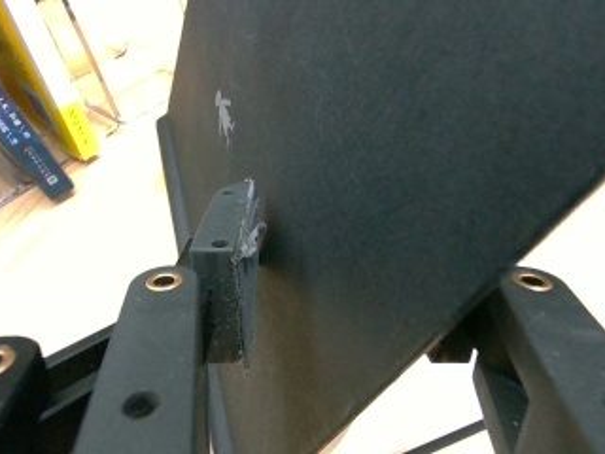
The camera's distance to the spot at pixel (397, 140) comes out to 7 cm.
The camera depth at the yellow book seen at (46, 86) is 23 cm.
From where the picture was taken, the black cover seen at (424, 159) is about 6 cm away.
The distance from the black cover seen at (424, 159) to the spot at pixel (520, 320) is 3 cm.
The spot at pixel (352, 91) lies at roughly 8 cm from the camera.
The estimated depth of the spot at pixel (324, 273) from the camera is 9 cm.
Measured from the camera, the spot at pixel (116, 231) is 23 cm away.
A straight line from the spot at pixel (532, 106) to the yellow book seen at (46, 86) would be 26 cm long.
